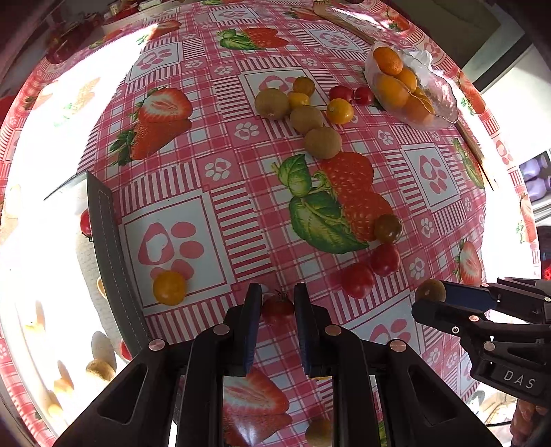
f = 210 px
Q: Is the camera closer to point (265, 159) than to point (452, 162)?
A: yes
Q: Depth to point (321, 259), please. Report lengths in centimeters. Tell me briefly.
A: 14.0 cm from the camera.
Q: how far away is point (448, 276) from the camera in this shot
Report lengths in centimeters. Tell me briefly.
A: Maybe 15.3 cm.
